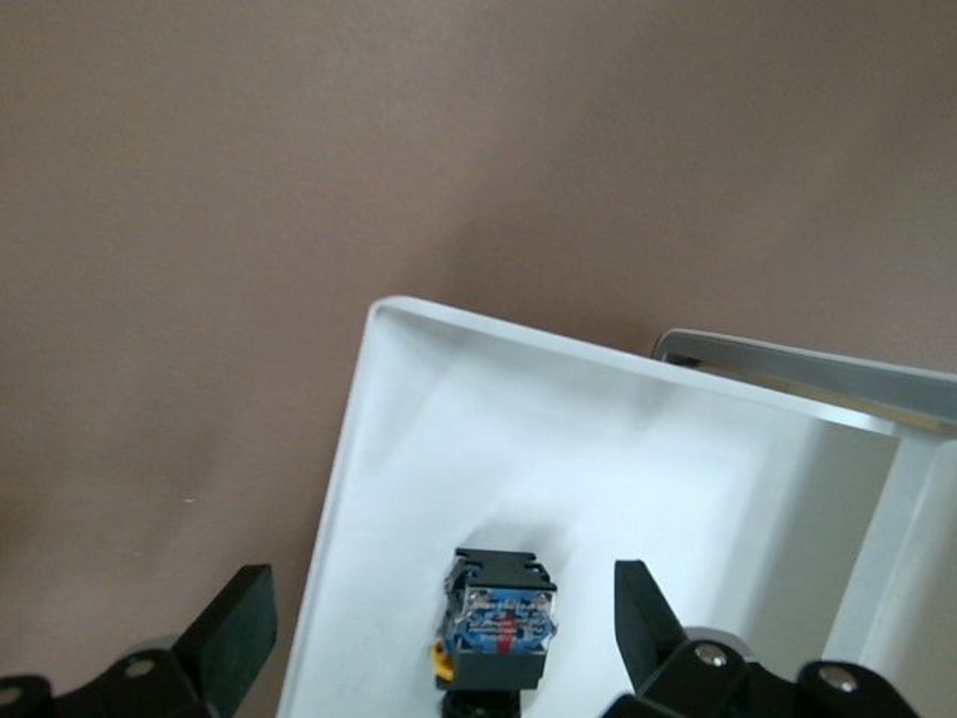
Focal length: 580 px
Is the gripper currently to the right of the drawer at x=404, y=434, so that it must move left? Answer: yes
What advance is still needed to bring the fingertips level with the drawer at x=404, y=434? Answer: 0.054 meters
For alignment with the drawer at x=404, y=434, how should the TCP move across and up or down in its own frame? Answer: left 0.017 meters and up 0.027 meters
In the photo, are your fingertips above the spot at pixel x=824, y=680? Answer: yes
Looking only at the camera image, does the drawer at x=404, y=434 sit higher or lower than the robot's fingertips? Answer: higher
